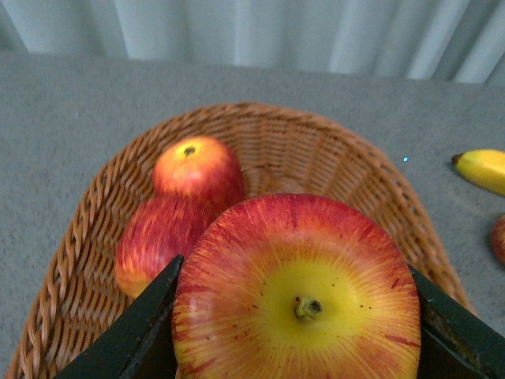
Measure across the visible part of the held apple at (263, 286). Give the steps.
Actual size ≈ 5.6 cm
Edges: (177, 286), (414, 286)
Size in the image = 414 − 177 = 237 px
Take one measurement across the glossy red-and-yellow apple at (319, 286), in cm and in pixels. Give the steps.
Actual size ≈ 5.7 cm
Edges: (177, 286), (415, 286)
Size in the image = 415 − 177 = 238 px
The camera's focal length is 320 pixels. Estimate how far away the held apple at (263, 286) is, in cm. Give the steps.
Distance = focal length × actual size / size in the image = 320 × 5.6 / 237 = 7.6 cm
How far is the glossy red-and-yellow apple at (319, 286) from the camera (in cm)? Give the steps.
Distance = focal length × actual size / size in the image = 320 × 5.7 / 238 = 7.7 cm
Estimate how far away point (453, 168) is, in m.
0.346
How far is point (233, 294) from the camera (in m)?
0.070
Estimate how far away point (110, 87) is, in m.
0.417
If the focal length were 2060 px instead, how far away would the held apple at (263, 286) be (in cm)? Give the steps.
Distance = focal length × actual size / size in the image = 2060 × 5.6 / 237 = 48.7 cm
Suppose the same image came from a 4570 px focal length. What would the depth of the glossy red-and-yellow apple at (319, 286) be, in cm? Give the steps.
Distance = focal length × actual size / size in the image = 4570 × 5.7 / 238 = 109.4 cm
